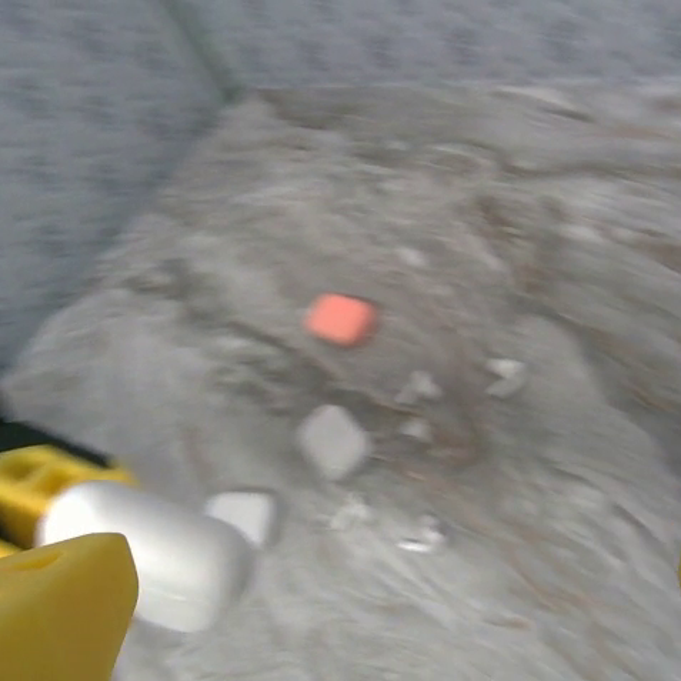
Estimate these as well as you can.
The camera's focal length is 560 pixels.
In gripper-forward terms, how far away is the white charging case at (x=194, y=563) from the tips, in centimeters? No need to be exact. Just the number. 4
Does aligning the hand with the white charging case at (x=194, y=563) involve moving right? no
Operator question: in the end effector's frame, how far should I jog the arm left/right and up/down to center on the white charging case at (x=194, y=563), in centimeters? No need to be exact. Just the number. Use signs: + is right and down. (-6, 5)
